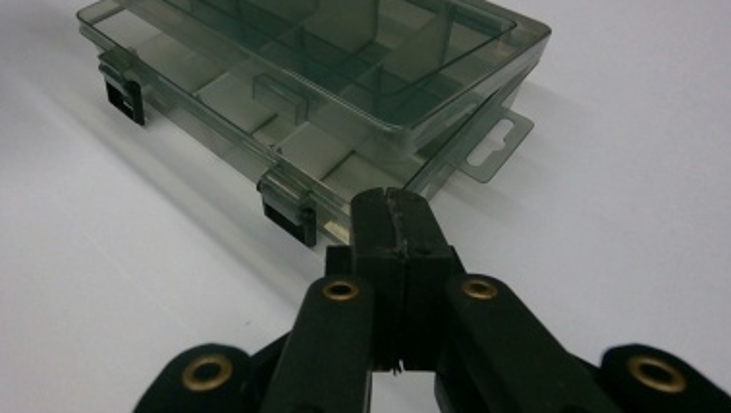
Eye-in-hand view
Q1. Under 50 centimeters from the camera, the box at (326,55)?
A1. yes

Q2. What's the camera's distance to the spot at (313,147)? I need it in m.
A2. approximately 0.179 meters

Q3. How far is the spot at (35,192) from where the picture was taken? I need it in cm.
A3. approximately 19.3 centimeters

